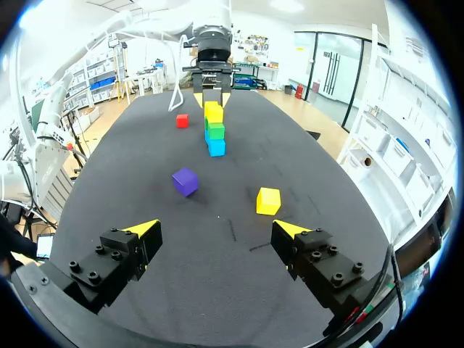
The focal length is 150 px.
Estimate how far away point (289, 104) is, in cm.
301.3
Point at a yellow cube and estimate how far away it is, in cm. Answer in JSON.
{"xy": [268, 199], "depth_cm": 20.8}
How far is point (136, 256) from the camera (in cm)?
6.2
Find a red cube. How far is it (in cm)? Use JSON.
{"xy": [183, 119], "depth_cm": 40.1}
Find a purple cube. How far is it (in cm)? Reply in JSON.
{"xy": [185, 179], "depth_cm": 22.9}
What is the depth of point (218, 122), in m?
0.311
